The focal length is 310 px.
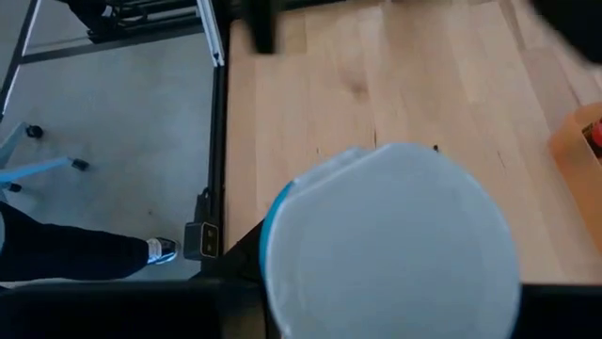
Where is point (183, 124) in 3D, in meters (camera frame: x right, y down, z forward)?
(-0.589, -0.219, 1.551)

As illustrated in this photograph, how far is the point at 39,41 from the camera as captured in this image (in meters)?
1.944

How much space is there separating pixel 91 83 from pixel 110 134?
1.320 feet

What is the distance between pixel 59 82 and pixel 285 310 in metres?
2.304

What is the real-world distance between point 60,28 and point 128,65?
673mm

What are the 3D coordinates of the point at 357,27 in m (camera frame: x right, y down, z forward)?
(0.103, -0.247, 0.538)

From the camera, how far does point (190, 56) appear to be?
1711 mm

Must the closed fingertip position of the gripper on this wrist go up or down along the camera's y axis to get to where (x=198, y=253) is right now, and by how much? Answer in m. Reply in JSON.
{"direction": "down", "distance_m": 0.089}

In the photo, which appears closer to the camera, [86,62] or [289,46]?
[289,46]

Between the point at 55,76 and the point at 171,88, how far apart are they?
31.45 inches

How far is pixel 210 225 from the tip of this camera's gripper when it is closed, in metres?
0.337

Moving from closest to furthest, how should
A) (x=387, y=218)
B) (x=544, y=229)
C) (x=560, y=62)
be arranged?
(x=387, y=218) → (x=544, y=229) → (x=560, y=62)

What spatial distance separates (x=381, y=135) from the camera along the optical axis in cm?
46.0

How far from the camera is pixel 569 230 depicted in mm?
377

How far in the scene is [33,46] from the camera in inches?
76.31

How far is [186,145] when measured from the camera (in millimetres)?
1504

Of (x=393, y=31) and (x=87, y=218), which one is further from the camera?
(x=87, y=218)

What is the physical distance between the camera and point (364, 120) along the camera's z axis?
0.472 meters

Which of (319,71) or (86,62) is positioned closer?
(319,71)

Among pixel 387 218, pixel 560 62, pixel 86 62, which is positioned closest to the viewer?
pixel 387 218

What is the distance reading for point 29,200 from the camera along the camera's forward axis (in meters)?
1.529

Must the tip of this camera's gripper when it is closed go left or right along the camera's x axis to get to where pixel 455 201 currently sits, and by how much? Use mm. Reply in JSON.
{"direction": "right", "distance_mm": 17}

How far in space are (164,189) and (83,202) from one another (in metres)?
0.423

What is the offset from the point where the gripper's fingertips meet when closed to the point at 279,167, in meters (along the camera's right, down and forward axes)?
(-0.041, -0.020, 0.358)

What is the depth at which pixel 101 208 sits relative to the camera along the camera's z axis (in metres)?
1.447

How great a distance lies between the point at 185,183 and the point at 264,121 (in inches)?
41.53

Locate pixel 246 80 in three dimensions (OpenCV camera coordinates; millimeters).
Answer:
(-92, -153, 535)
